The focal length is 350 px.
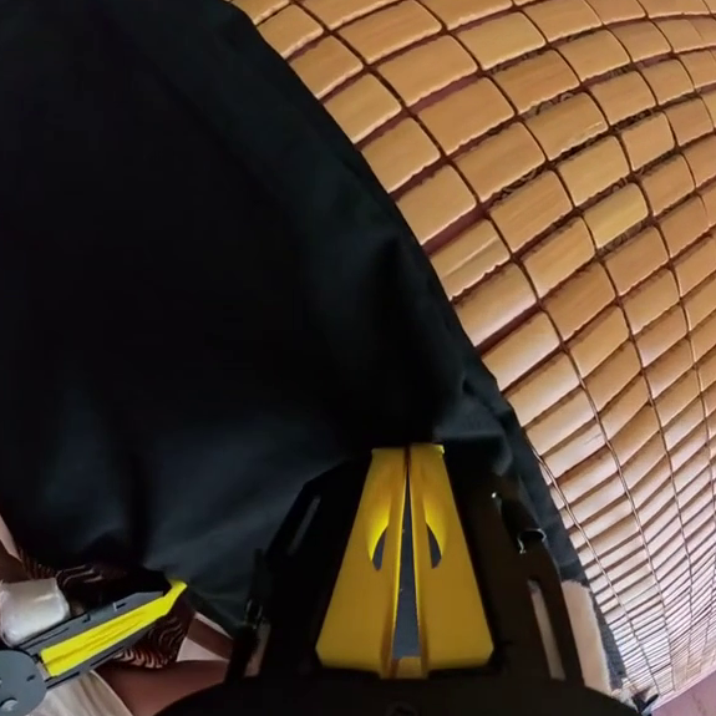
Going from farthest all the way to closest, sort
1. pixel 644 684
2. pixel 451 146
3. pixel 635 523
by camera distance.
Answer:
1. pixel 644 684
2. pixel 635 523
3. pixel 451 146

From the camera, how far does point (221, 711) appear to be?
3.4 centimetres

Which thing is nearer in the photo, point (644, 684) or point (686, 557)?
point (686, 557)

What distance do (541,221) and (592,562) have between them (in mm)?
281

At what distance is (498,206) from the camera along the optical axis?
159 mm

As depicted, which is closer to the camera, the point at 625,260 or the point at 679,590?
the point at 625,260

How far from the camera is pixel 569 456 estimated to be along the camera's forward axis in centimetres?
19.9

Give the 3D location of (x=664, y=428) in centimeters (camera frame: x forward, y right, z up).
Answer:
(19.6, 23.0, -4.1)

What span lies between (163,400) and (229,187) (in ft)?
0.357

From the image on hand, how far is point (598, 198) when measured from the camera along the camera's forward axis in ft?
0.515

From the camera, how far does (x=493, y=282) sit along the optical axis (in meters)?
0.169

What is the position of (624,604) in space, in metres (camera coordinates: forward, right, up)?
(0.247, 0.297, -0.261)

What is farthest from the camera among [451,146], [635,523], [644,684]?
[644,684]

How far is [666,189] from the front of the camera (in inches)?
5.94

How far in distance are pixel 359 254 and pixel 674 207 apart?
197 mm

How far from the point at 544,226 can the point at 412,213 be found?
0.069m

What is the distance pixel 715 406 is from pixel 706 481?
0.281 feet

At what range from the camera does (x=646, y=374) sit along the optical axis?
18.5 cm

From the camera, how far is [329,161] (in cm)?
14.5

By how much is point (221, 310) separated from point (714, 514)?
18.82 inches

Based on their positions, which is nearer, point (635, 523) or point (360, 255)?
point (360, 255)

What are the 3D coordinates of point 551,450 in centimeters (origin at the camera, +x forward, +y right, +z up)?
(19.8, 12.5, -5.6)

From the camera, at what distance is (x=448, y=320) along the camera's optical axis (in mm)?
167
